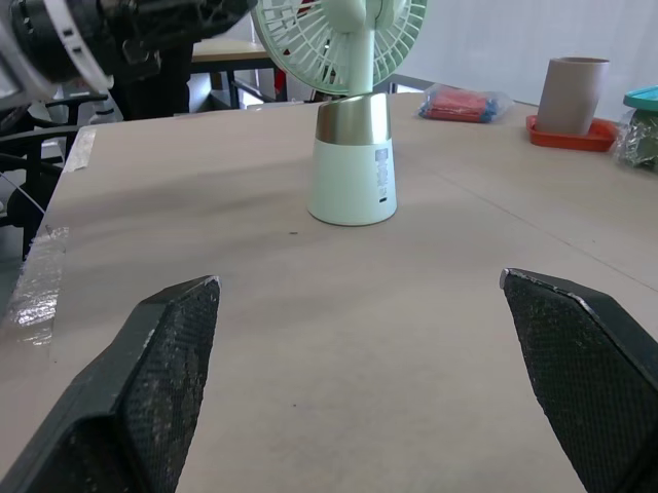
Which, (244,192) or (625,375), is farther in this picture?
(244,192)

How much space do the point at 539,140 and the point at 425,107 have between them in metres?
0.203

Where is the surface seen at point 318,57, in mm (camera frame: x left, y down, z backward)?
(10, -147, -309)

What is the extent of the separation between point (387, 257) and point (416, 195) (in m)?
0.120

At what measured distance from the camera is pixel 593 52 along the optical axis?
709 mm

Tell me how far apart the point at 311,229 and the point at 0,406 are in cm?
22.3

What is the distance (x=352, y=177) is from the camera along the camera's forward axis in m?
0.327

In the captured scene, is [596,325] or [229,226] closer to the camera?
[596,325]

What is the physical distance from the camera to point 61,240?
0.324m

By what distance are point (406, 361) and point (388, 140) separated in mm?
189

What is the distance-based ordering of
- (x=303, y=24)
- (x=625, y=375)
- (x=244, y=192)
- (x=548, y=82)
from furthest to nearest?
(x=548, y=82) > (x=244, y=192) > (x=303, y=24) > (x=625, y=375)

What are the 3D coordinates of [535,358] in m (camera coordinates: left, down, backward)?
(-0.044, 0.024, -0.087)

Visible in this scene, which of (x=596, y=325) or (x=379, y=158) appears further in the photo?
(x=379, y=158)

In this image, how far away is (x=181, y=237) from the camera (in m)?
0.328

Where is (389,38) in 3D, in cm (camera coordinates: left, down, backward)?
(-4.5, -16.2, -31.0)

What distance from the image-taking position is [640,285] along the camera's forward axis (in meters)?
0.262

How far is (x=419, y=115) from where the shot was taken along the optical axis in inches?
26.70

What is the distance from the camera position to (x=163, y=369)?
0.224ft

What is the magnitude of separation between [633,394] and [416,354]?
15.6cm

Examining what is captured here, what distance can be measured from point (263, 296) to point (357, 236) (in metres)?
0.101

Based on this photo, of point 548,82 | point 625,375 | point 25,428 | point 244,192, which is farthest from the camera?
point 548,82

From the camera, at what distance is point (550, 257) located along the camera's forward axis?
294 millimetres

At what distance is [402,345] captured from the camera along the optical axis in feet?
0.718
